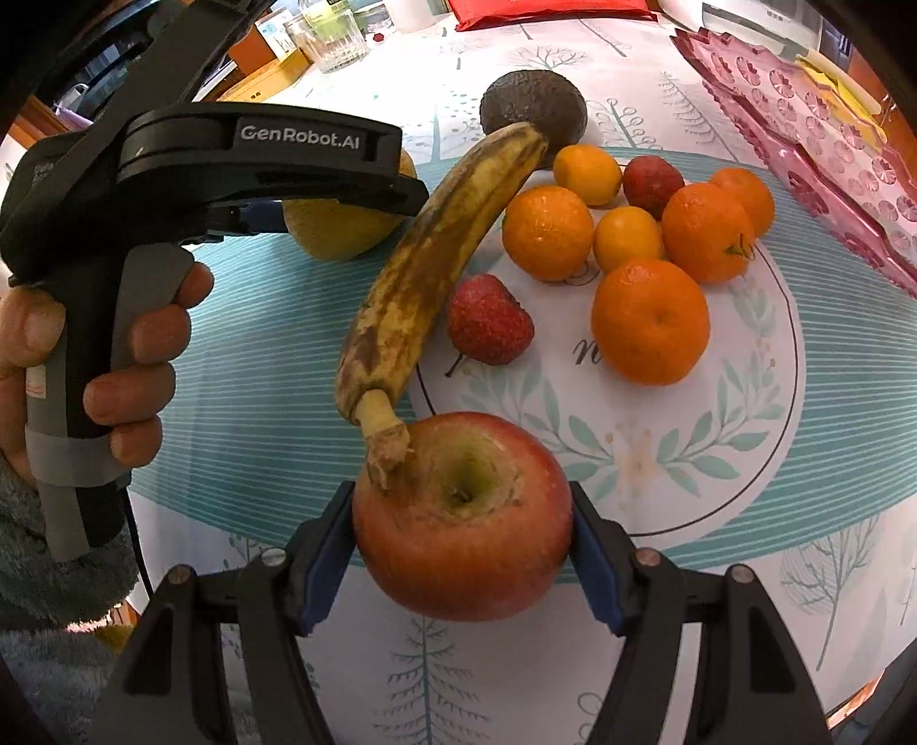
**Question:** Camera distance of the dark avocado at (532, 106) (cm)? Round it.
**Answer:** Estimated at 12 cm.

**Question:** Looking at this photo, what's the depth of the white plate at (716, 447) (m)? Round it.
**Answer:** 0.11 m or so.

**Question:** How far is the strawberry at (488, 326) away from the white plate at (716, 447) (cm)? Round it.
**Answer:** roughly 11 cm

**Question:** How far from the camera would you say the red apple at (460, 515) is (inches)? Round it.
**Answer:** Somewhere near 3 in.

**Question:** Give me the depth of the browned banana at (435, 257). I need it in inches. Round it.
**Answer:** Maybe 5 in.

